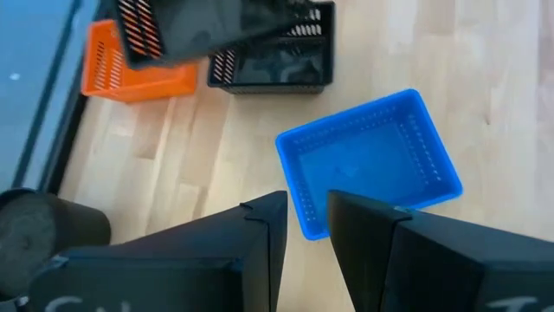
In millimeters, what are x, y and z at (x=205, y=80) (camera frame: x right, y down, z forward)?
(-111, -117, 422)

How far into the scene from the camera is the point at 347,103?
377 mm

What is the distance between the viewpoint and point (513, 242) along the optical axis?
1.86 inches

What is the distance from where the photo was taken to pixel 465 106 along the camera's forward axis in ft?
1.15

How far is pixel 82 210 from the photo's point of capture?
358 mm

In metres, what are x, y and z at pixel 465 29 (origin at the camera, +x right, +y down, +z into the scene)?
(0.251, -0.174, 0.373)

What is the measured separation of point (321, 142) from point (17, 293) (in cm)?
37.6

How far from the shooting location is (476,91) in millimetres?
352

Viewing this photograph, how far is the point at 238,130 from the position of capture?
39.3 centimetres

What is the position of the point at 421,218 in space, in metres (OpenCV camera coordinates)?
(0.031, 0.013, 0.061)

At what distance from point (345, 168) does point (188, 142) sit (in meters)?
0.22

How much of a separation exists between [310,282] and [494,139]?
28.2 centimetres

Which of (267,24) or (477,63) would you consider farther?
(477,63)

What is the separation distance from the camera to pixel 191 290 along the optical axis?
0.04 meters

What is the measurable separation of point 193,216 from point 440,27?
0.42 metres

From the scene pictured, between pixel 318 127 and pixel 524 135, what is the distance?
0.821 feet

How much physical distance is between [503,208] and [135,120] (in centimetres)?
50.1

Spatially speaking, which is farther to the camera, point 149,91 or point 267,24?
point 149,91

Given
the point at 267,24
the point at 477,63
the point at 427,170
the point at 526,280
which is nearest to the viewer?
the point at 526,280

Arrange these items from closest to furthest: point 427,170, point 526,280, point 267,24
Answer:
point 526,280 → point 267,24 → point 427,170

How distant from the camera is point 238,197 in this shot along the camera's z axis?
1.218 ft

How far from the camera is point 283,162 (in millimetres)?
300

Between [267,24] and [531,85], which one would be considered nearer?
[267,24]
